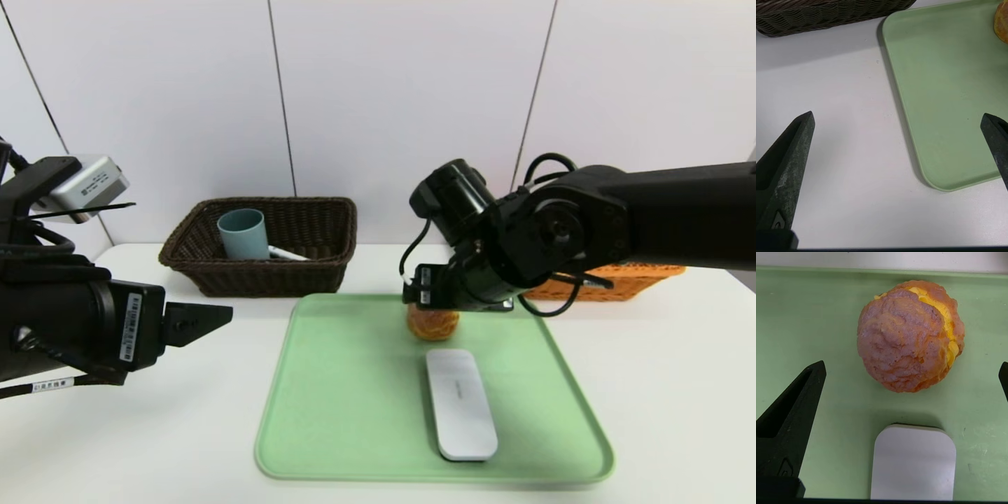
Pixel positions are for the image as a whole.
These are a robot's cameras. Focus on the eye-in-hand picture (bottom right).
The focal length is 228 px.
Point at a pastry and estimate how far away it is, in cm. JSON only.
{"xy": [911, 336], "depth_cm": 12.9}
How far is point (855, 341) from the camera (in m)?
0.192
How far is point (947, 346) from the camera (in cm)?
14.3
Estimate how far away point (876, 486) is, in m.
0.169
